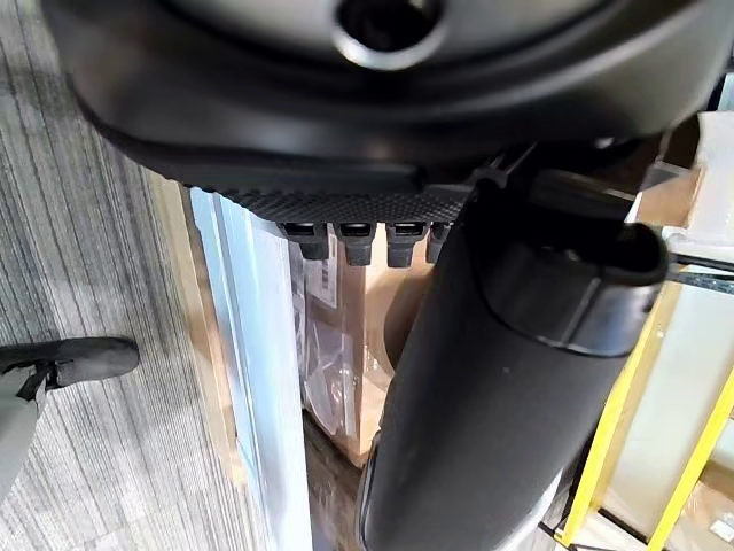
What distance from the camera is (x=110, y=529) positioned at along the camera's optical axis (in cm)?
65.0

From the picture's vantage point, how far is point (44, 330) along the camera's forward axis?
19.81 inches

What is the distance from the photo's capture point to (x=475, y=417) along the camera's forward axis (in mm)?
61

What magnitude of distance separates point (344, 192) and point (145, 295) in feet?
2.046

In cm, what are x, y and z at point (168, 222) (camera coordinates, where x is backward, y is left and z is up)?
(-55.2, 34.0, 10.6)

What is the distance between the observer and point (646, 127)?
0.150 ft

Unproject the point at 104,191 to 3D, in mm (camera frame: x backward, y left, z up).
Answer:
(-496, 396, 139)

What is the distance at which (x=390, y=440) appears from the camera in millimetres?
78

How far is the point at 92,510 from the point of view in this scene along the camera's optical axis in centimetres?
62.2

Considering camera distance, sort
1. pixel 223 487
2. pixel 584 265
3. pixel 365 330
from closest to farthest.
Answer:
pixel 584 265 → pixel 365 330 → pixel 223 487

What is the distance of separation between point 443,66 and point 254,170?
0.119ft

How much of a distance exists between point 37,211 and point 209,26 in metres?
0.613

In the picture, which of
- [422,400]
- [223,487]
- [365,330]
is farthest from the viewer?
[223,487]

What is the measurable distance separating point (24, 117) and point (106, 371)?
1.229 feet

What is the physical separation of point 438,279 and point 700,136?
58mm

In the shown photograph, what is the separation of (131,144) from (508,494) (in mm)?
92

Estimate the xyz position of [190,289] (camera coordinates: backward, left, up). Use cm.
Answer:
(-59.9, 33.0, -0.2)

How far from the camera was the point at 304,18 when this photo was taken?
0.126ft

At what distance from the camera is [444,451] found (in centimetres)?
6.7

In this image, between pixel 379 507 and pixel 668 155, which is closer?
pixel 668 155

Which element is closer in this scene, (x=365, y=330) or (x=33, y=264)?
(x=365, y=330)

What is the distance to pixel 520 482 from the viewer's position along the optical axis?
68mm

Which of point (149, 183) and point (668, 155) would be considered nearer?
point (668, 155)
